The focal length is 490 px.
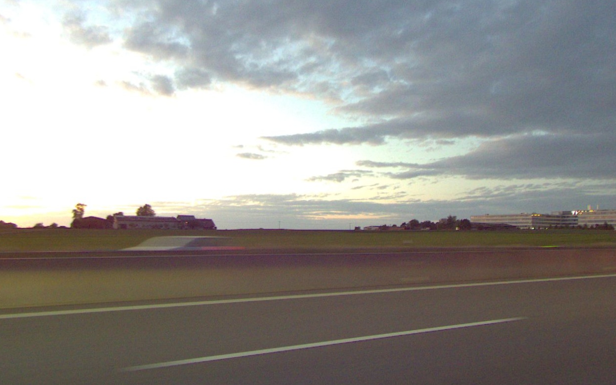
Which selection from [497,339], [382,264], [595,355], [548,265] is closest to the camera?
[595,355]

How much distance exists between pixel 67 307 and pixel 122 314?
1.29 metres

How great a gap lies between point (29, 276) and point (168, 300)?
2.50 meters

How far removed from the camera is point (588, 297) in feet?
38.2

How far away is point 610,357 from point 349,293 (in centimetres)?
546

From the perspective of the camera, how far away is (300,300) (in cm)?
974

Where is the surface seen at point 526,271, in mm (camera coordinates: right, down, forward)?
(7031, 2492, 16463)

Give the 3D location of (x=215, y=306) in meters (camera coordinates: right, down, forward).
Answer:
(-1.69, 1.98, 8.65)

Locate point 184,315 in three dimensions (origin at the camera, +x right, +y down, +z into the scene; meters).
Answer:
(-2.00, 1.92, 7.66)

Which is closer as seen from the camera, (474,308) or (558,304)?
(474,308)

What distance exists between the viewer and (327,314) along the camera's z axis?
8.25m

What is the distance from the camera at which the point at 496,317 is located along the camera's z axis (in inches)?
339

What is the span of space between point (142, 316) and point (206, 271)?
2616 mm

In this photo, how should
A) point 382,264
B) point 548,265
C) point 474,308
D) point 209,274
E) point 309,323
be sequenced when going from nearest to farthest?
point 309,323 < point 474,308 < point 209,274 < point 382,264 < point 548,265

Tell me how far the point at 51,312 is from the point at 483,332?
22.0 ft

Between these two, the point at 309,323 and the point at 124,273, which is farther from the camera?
the point at 124,273

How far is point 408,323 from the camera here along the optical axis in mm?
7765

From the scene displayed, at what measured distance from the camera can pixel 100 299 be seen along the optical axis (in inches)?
337

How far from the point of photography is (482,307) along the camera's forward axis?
9663mm

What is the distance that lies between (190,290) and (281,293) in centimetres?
208

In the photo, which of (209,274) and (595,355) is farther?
(209,274)

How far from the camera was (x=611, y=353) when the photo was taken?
637 cm

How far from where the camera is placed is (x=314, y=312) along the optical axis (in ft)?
27.8
